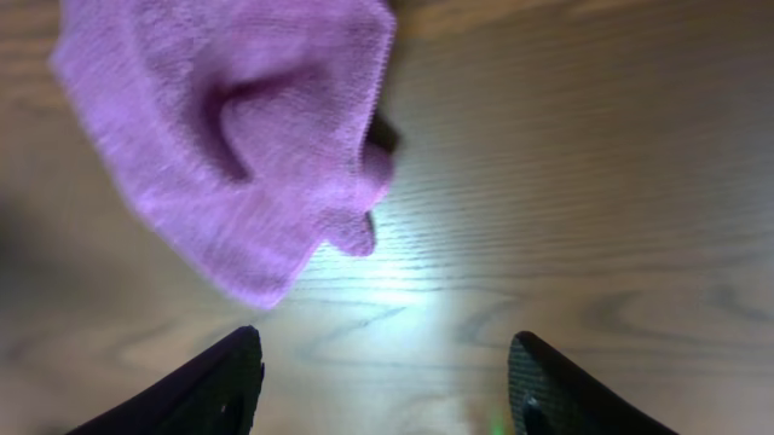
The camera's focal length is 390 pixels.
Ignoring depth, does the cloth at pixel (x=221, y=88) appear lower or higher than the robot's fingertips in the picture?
higher
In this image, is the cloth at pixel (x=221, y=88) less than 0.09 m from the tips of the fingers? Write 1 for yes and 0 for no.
0
